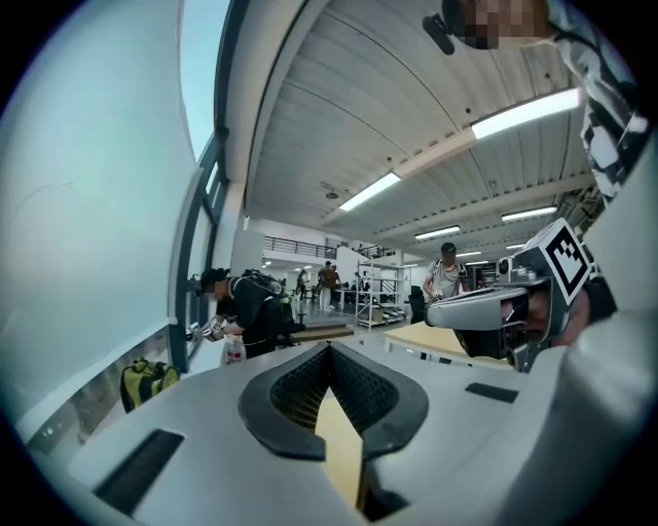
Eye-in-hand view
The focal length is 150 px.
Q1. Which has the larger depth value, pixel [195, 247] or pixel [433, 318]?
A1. Pixel [195, 247]

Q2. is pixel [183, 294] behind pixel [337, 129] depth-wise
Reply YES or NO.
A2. NO

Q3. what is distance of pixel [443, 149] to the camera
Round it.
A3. About 1.3 meters

